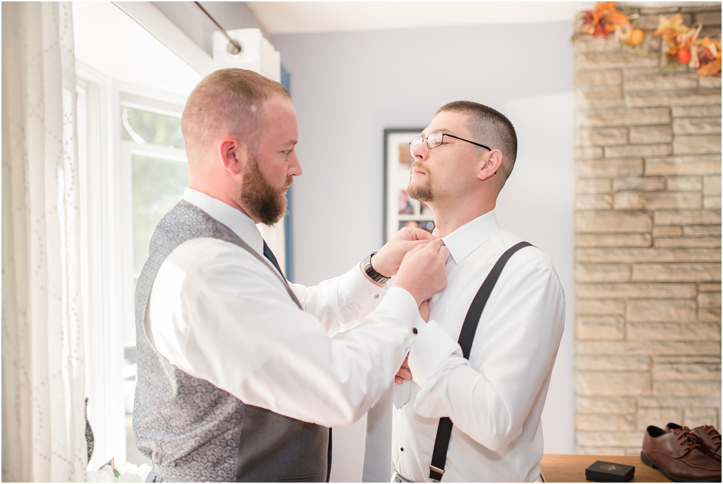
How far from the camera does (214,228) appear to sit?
121cm

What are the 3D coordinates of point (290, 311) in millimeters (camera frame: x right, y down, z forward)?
(-141, 140, 1093)

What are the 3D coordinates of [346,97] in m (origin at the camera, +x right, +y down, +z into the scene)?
(-0.11, -1.02, 3.85)

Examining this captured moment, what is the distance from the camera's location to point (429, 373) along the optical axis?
4.10ft

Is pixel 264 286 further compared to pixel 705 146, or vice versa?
pixel 705 146

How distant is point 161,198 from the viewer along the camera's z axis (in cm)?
348

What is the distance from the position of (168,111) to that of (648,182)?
3071 millimetres

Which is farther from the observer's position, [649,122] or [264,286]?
[649,122]

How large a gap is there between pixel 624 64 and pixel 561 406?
2259 mm

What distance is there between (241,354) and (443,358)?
18.3 inches

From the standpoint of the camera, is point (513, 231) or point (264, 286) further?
point (513, 231)

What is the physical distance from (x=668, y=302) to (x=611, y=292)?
34cm

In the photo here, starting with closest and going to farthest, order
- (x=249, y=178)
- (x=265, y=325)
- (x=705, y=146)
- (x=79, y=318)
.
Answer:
(x=265, y=325) → (x=249, y=178) → (x=79, y=318) → (x=705, y=146)

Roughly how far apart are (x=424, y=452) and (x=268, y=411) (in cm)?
48

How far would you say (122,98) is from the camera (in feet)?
10.4

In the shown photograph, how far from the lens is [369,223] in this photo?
386 centimetres

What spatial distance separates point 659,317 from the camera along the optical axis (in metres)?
3.43

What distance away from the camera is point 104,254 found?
3.03 meters

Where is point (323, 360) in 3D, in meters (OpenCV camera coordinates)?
(-0.07, 0.23, 1.06)

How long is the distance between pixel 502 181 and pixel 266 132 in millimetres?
783

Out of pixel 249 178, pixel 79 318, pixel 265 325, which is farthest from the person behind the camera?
pixel 79 318

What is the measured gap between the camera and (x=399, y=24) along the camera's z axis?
3707 mm

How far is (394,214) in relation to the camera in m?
3.80
